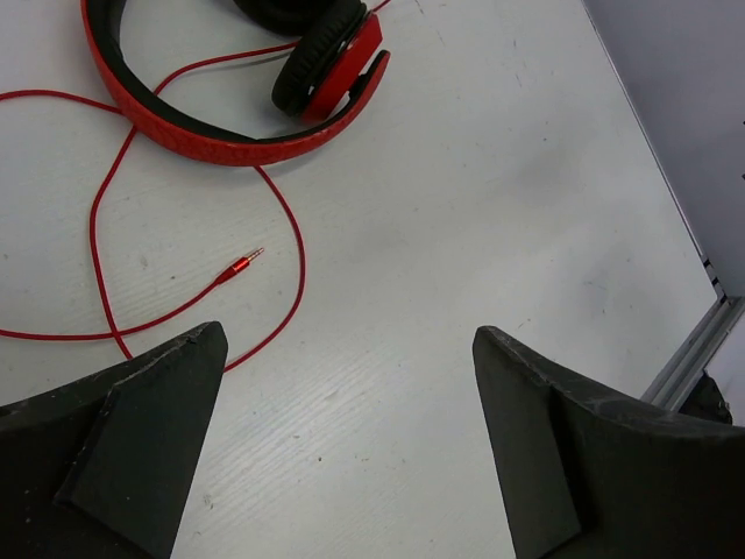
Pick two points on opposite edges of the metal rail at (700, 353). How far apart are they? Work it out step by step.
Physical size ≈ 3.7 cm
Opposite edges: (685, 342), (709, 360)
Size in the image = √((709 − 685)² + (360 − 342)²) = 30 px
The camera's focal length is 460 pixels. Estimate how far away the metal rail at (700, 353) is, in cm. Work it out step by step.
Distance from the camera = focal length × physical size ÷ size in the image = 460 × 3.7 ÷ 30 = 56.7 cm
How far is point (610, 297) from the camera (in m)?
0.500
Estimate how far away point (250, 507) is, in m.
0.290
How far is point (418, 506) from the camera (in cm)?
34.7
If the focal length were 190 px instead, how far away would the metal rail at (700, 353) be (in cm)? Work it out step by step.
Distance from the camera = focal length × physical size ÷ size in the image = 190 × 3.7 ÷ 30 = 23.4 cm
